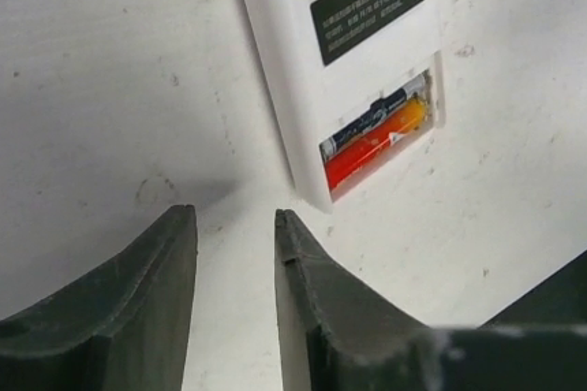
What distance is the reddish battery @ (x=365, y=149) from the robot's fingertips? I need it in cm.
My estimate: 4.8 cm.
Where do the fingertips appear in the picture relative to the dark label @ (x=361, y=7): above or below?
The fingertips appear below the dark label @ (x=361, y=7) in the picture.
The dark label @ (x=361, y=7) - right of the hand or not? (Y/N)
Y
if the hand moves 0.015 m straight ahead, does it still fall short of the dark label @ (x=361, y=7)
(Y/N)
Y
